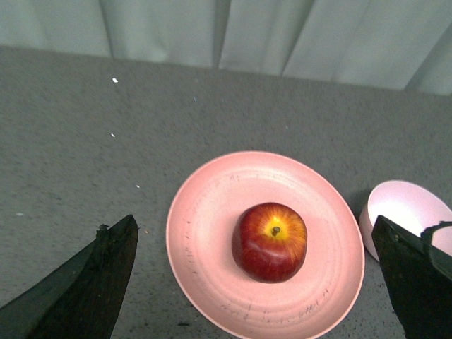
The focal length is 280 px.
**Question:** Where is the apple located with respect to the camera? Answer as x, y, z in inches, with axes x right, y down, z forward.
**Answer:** [1.7, 2.2, 10.6]

